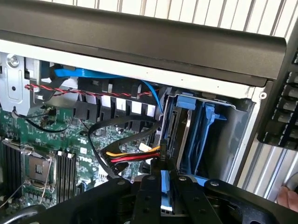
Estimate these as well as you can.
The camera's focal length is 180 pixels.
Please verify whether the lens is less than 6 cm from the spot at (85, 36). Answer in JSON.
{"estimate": false}
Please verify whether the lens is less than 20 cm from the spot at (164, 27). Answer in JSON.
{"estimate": true}
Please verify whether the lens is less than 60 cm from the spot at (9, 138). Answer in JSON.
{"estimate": true}
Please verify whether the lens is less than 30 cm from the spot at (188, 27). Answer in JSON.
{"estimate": true}
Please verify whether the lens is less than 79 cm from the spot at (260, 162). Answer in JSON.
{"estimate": true}
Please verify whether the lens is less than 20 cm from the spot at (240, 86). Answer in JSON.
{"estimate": true}
